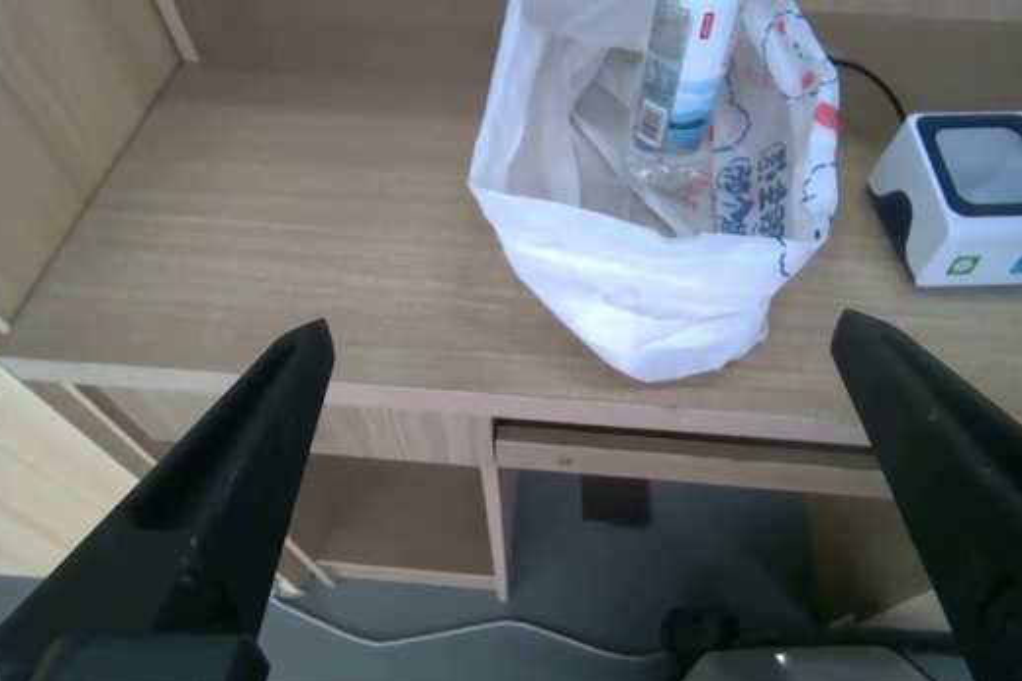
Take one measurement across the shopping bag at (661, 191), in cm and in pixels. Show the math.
Physical size ~ 22.2 cm
Endpoints: (471, 191), (838, 191)
Size in the image = 838 - 471 = 367 px
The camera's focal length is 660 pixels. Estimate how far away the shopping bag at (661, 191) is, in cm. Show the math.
Distance from the camera = focal length * physical size / size in the image = 660 * 22.2 / 367 = 39.9 cm
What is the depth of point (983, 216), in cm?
40.7
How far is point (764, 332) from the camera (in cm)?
41.8
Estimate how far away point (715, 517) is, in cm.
107.1
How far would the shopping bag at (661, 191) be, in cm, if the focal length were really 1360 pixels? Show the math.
Distance from the camera = focal length * physical size / size in the image = 1360 * 22.2 / 367 = 82.3 cm
